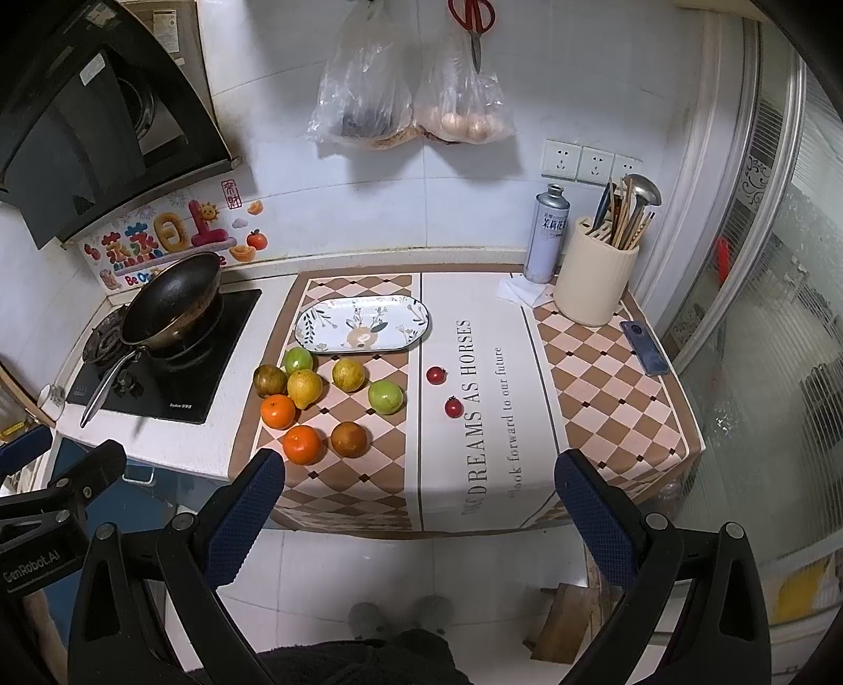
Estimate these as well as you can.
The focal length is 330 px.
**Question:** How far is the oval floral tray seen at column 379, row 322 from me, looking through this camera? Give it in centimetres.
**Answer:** Roughly 67 cm

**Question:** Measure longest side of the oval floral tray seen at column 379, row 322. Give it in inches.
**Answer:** Roughly 11 in

